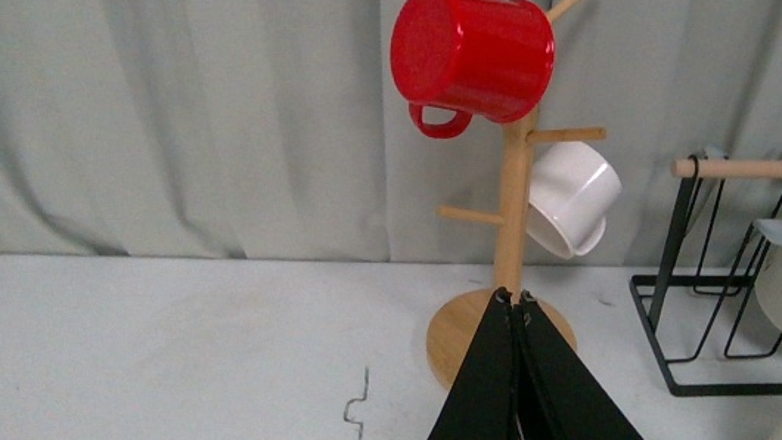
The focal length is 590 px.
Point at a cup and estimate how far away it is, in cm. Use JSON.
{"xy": [471, 55], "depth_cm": 30.8}
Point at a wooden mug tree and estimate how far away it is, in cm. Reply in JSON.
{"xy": [452, 328], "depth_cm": 50.4}
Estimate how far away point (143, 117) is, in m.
0.471
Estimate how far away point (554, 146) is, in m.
0.464
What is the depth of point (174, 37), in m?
0.444
